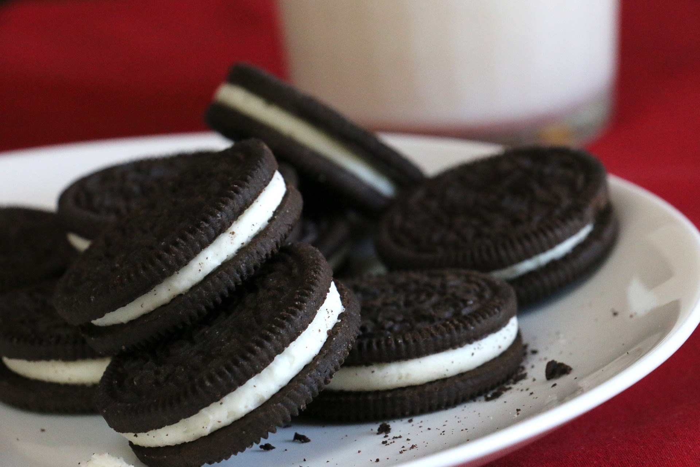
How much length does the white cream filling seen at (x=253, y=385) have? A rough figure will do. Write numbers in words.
Four centimetres
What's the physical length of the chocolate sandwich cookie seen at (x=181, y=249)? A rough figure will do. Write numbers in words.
Four centimetres
